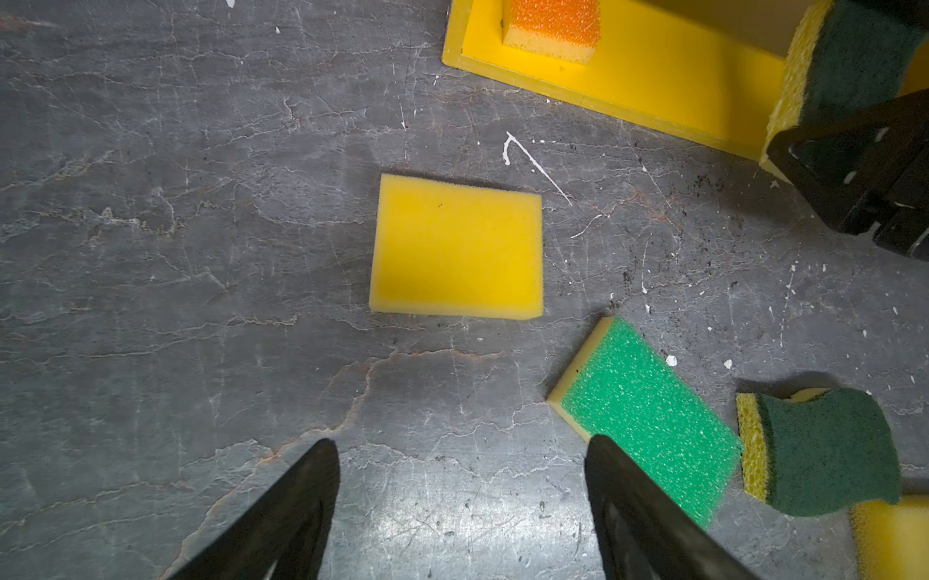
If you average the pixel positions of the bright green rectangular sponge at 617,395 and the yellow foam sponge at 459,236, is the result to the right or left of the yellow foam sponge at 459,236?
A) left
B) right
B)
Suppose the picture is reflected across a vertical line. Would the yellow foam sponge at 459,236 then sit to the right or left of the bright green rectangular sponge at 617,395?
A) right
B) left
A)
